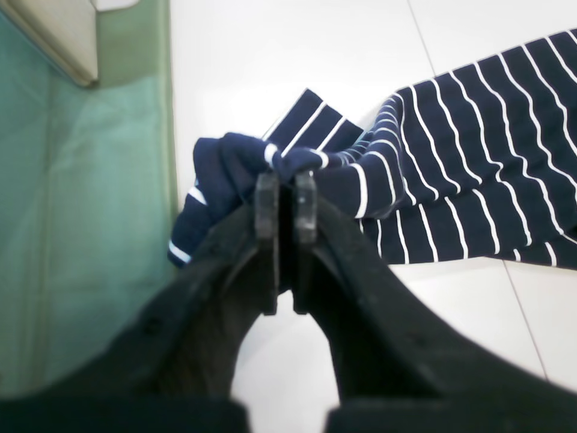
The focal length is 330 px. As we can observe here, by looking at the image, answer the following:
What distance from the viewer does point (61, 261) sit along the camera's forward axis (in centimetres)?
32.3

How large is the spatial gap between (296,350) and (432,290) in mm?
137

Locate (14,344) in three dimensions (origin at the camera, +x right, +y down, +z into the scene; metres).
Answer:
(-0.262, 0.123, 0.307)

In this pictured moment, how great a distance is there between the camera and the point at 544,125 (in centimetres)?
32.5

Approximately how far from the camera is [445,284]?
30.0cm

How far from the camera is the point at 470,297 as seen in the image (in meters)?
0.295

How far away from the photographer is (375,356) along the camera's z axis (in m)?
0.060

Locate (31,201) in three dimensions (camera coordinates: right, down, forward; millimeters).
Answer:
(-272, -16, 344)

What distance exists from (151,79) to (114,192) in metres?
0.132

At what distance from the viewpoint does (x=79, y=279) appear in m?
0.316

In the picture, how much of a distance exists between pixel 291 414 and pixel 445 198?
24.4cm

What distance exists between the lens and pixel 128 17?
15.12 inches

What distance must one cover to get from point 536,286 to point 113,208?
1.344 feet

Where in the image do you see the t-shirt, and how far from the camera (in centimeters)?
[498,150], 32.2 centimeters

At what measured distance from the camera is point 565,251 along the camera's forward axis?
0.968 feet
